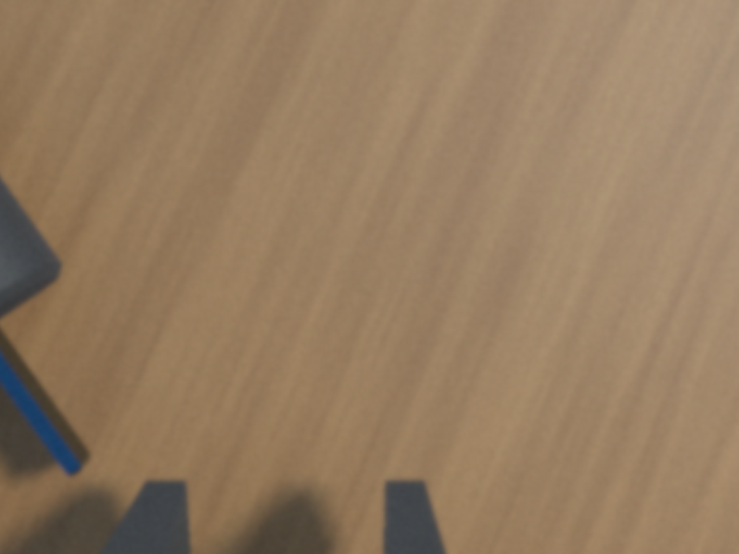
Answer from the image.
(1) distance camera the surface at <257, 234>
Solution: 12.5 cm
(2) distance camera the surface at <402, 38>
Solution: 12.6 cm
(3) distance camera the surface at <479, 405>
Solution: 12.8 cm
